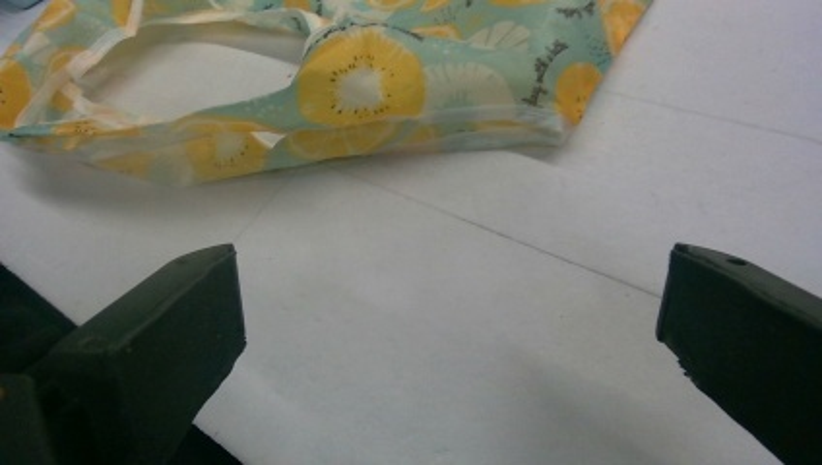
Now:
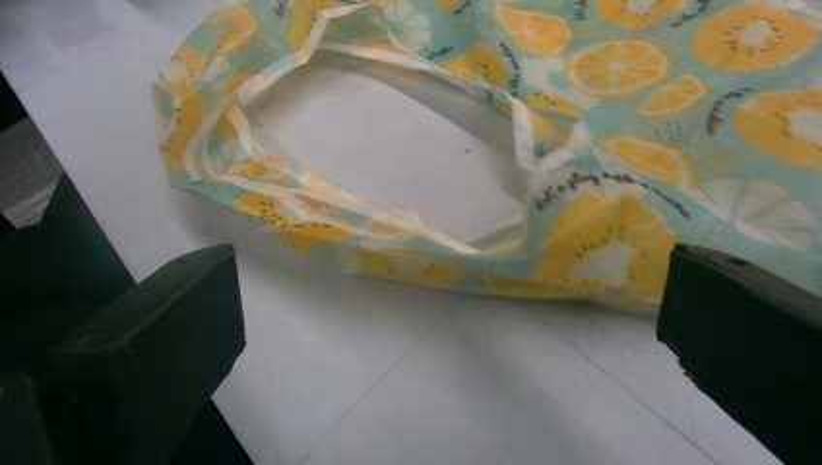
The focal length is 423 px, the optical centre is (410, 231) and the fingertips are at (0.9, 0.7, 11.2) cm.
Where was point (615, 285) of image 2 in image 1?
[379, 106]
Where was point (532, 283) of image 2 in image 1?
[324, 133]
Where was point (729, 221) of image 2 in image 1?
[466, 43]
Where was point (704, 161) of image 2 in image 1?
[466, 25]
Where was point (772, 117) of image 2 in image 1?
out of view
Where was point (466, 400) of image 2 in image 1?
[296, 249]
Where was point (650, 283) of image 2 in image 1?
[404, 96]
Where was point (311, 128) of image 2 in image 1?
[148, 91]
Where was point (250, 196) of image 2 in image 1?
[67, 122]
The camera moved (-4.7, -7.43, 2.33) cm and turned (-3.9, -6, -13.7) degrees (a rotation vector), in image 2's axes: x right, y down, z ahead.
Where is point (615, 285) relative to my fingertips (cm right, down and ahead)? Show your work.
In image 1: (379, 106)
Lens distortion: small
Corrected for the turn = (379, 106) rotated by (3.9, 6, 13.7) degrees = (457, 75)
Parallax in y = 75 - 285 = -210 px
Pixels from centre = 75 - 231 = -156 px
Depth = (focal length * move down - pixels from centre * move ahead) / parallax = (423 * (-7.43) - (-156) * 2.33) / (-210) = (-3142.89 - (-363.48)) / (-210) = -2779.41 / (-210) = 13.2 cm
Right of the camera = (x - centre x) * depth / focal length = (615 - 410) * 13.2 / 423 = 6.4 cm
Down from the camera = (y - centre y) * depth / focal length = (285 - 231) * 13.2 / 423 = 1.7 cm
Offset = (right, down, depth) - fingertips = (6.4, 1.7, 13.2) - (0.9, 0.7, 11.2) = (5.5, 1.0, 2.0) cm
Between the fingers? no
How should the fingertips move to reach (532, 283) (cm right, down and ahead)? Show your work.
In image 1: (324, 133)
Lens distortion: small
Corrected for the turn = (324, 133) rotated by (3.9, 6, 13.7) degrees = (397, 91)
Parallax in y = 91 - 283 = -192 px
Pixels from centre = 91 - 231 = -140 px
Depth = (focal length * move down - pixels from centre * move ahead) / parallax = (423 * (-7.43) - (-140) * 2.33) / (-192) = (-3142.89 - (-326.2)) / (-192) = -2816.69 / (-192) = 14.7 cm
Right of the camera = (x - centre x) * depth / focal length = (532 - 410) * 14.7 / 423 = 4.2 cm
Down from the camera = (y - centre y) * depth / focal length = (283 - 231) * 14.7 / 423 = 1.8 cm
Offset = (right, down, depth) - fingertips = (4.2, 1.8, 14.7) - (0.9, 0.7, 11.2) = (3.3, 1.1, 3.5) cm
Between the fingers? no
